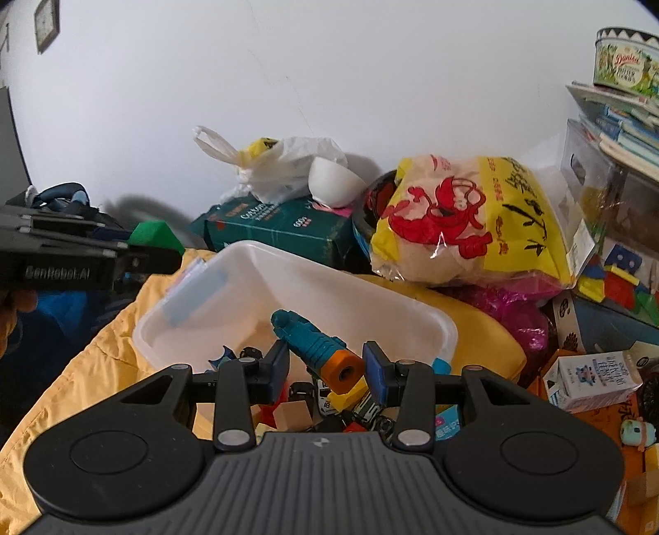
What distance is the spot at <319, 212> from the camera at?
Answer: around 527 mm
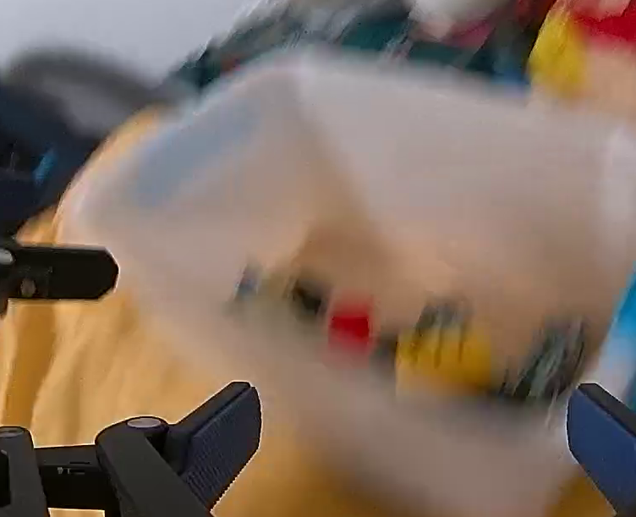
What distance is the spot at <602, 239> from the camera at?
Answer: around 305 mm
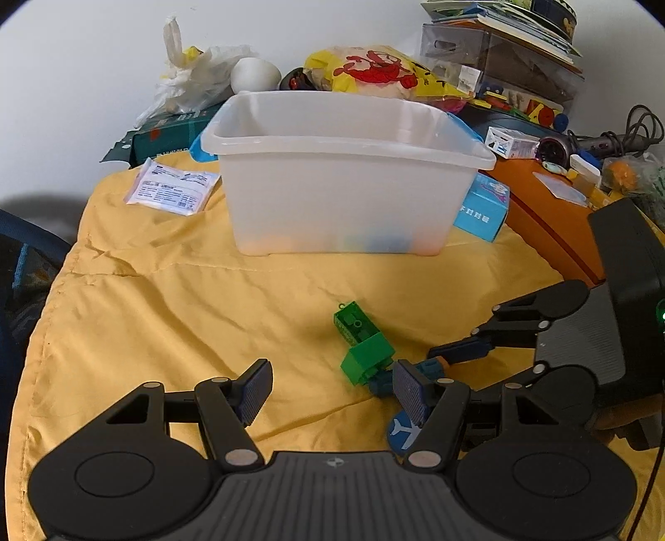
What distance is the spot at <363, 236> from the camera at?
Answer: around 322 mm
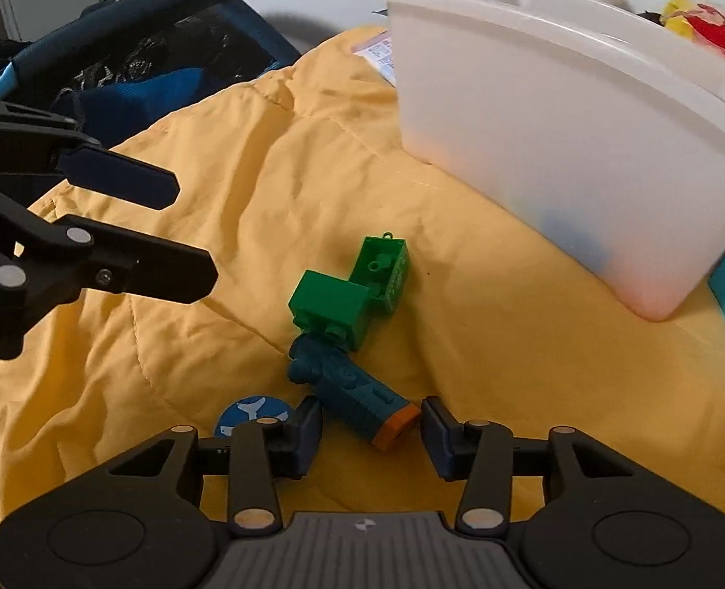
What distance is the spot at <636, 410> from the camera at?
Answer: around 151 mm
